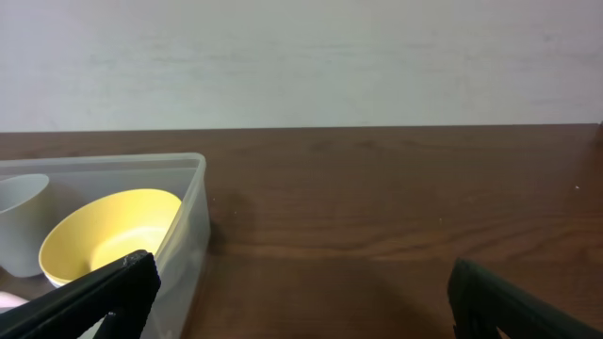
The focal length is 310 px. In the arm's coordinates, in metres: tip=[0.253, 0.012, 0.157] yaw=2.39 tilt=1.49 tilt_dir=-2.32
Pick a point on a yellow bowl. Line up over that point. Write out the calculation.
Yellow bowl: at (120, 225)
Where the gripper would land: below the image
Offset right in the image ~ -0.196 m
Offset up in the image ~ 0.181 m
Image right, in the arm's axes = (cos(yaw), sin(yaw)) = (cos(2.39), sin(2.39)) = (-0.731, 0.683)
Image up, in the arm's axes = (-sin(yaw), cos(yaw)) = (-0.683, -0.731)
Move = offset right * image right + offset up * image up = -0.196 * (-0.731, 0.683) + 0.181 * (-0.683, -0.731) = (0.020, -0.266) m
New position = tip + move = (0.253, 0.012) + (0.020, -0.266) = (0.273, -0.254) m
Distance to move = sqrt(0.020**2 + (-0.266)**2) = 0.267 m
Lined up before the move (within 0.02 m)? 0.267 >= 0.02, so no
